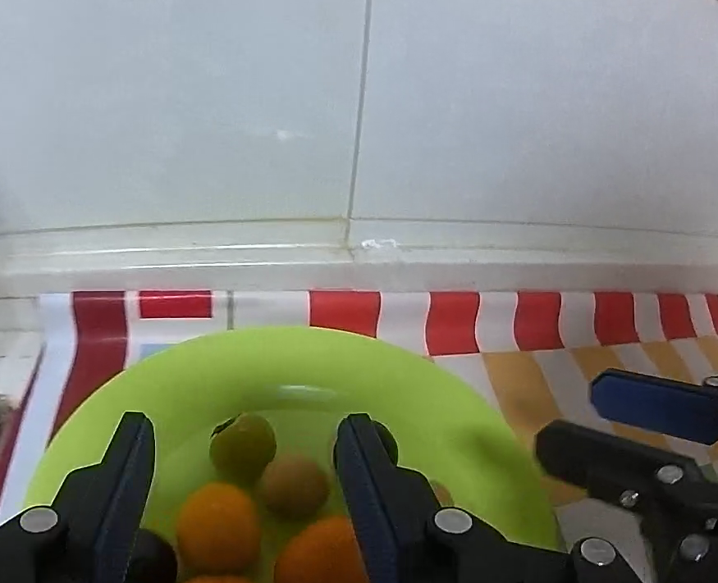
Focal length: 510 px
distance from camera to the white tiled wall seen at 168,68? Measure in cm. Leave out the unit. 20.7
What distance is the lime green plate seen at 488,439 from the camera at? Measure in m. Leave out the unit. 0.225
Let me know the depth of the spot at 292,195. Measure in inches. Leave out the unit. 10.4
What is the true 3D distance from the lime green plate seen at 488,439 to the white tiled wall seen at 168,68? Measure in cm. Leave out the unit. 22.8
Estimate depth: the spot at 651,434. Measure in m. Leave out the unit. 0.260
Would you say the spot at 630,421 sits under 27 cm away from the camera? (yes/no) yes
